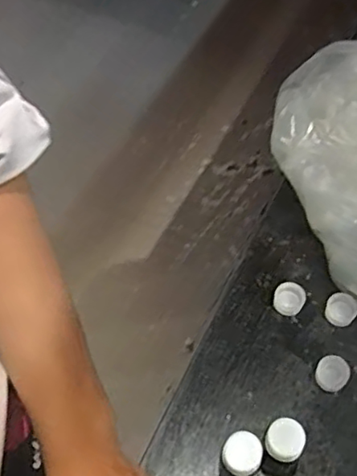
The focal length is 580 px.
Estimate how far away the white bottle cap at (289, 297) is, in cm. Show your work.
Endpoints: (289, 281), (289, 317)
Real size: about 3.0 cm
Size in pixels = 317 - 281 = 36 px
Depth = focal length * real size / size in pixels = 580 * 3.0 / 36 = 48.3 cm
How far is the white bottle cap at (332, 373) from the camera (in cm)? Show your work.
Endpoints: (332, 354), (332, 393)
Real size: about 3.1 cm
Size in pixels = 393 - 354 = 39 px
Depth = focal length * real size / size in pixels = 580 * 3.1 / 39 = 46.1 cm
